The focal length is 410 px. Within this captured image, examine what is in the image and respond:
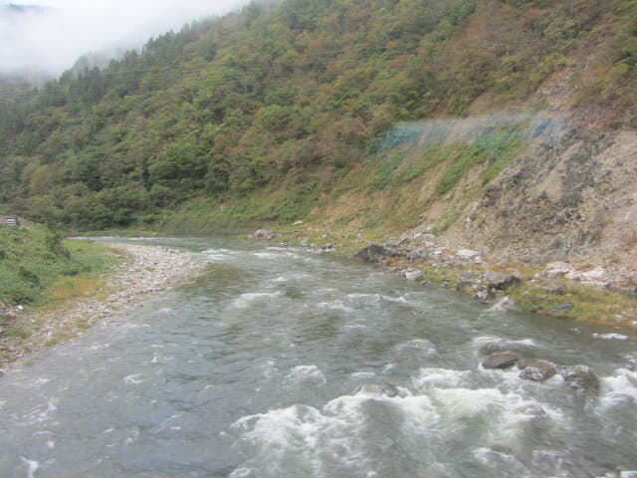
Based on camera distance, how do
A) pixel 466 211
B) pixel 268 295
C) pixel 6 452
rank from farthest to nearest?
1. pixel 466 211
2. pixel 268 295
3. pixel 6 452

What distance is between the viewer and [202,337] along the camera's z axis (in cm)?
1128

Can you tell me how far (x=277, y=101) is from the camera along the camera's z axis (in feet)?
188

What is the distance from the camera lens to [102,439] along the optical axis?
656 centimetres

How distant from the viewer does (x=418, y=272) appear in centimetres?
1781

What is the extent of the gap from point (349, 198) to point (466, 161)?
1252 cm

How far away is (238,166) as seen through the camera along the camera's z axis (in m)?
51.9

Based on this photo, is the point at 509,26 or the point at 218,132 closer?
the point at 509,26

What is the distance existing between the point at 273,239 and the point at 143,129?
4708 centimetres

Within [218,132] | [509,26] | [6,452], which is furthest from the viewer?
[218,132]

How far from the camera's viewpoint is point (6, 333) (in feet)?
34.1

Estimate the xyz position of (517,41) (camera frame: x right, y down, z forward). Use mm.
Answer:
(13592, -13524, 28203)

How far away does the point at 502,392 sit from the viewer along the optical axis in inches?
307

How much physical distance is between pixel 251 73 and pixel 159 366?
212 ft

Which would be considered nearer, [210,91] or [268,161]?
[268,161]

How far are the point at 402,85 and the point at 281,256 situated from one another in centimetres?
2035

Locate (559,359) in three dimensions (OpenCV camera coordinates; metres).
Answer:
(5.34, 2.68, 9.12)

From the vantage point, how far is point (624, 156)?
610 inches

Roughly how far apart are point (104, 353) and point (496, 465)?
28.8 ft

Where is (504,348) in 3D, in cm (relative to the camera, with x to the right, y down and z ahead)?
(440, 259, 977)

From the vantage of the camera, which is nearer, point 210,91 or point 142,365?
point 142,365

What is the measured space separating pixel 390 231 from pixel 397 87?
16007 mm

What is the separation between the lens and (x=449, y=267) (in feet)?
58.2
